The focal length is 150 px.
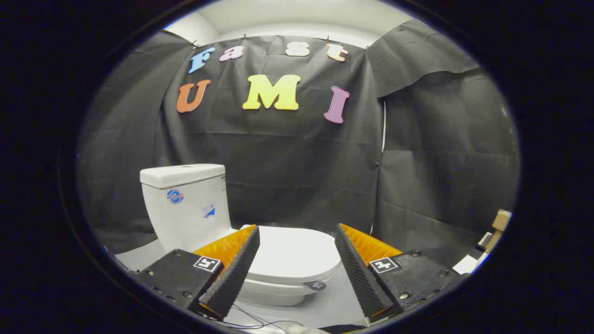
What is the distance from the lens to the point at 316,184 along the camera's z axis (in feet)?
3.554

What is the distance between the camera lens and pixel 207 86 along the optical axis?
857mm

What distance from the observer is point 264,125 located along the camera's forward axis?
3.162 ft

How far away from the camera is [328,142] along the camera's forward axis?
1027 millimetres

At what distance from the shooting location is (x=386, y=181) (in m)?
0.865

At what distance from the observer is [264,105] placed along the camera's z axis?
93.0 cm

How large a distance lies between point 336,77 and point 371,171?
856mm

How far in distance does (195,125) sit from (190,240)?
1.017 metres

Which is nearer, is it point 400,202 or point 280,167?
point 400,202

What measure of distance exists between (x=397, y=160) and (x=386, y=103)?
0.461 m

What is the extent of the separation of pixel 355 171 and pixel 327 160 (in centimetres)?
22.1

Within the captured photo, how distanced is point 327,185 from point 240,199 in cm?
67.7

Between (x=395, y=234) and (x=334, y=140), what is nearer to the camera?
(x=395, y=234)

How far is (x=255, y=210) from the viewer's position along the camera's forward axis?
1088 mm

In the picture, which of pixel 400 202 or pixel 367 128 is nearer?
pixel 400 202

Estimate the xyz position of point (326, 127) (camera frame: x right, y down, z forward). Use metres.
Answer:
(0.178, -0.327, 0.996)

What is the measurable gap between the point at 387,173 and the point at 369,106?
1.787 ft

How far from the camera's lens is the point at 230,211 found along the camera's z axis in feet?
3.535

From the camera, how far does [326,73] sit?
903 mm

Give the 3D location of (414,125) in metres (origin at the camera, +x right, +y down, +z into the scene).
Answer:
(0.624, -0.274, 0.609)

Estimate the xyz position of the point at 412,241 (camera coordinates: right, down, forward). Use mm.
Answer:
(599, 453, 532)
